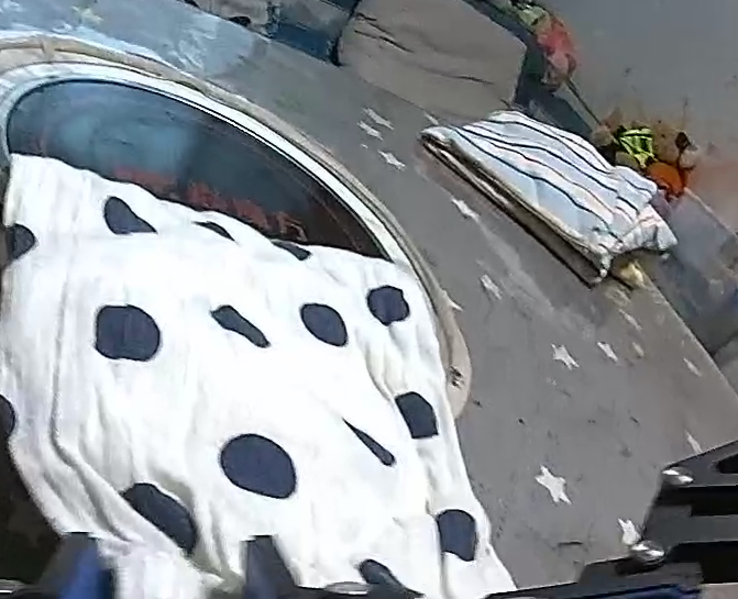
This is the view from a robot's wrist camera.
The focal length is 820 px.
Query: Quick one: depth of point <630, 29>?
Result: 249.4 cm
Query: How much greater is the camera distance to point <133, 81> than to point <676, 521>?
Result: 25.9 cm
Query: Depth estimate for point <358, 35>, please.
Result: 218.8 cm
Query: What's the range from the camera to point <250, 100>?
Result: 54.3 cm
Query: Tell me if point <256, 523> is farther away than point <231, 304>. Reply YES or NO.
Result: NO
